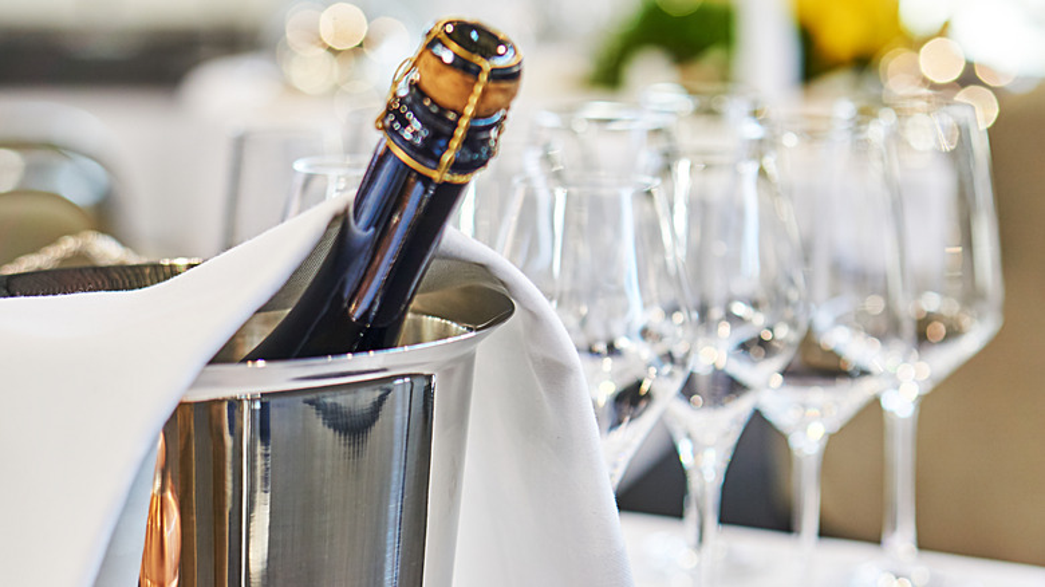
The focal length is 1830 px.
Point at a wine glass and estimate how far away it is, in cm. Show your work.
Pixel: (835, 290)
Edges: (807, 583), (847, 105)
Span in the image = √((847 − 807)² + (583 − 105)²) = 480 px
Real span ≈ 22.2 cm
Depth = focal length × real span / span in the image = 1830 × 22.2 / 480 = 84.6 cm
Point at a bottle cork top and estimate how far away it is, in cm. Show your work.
Pixel: (468, 67)
Edges: (420, 51), (519, 82)
Span in the image = √((519 − 420)² + (82 − 51)²) = 104 px
Real span ≈ 3.1 cm
Depth = focal length × real span / span in the image = 1830 × 3.1 / 104 = 54.5 cm
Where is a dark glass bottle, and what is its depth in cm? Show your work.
Pixel: (405, 194)
Edges: (316, 355), (493, 31)
Span in the image = √((493 − 316)² + (355 − 31)²) = 369 px
Real span ≈ 11.6 cm
Depth = focal length × real span / span in the image = 1830 × 11.6 / 369 = 57.5 cm
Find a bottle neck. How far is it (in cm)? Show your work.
Pixel: (436, 134)
Edges: (383, 114), (493, 154)
Span in the image = √((493 − 383)² + (154 − 114)²) = 117 px
Real span ≈ 3.6 cm
Depth = focal length × real span / span in the image = 1830 × 3.6 / 117 = 56.3 cm
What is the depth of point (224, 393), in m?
0.53
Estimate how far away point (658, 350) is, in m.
0.72
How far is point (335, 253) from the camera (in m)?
0.61
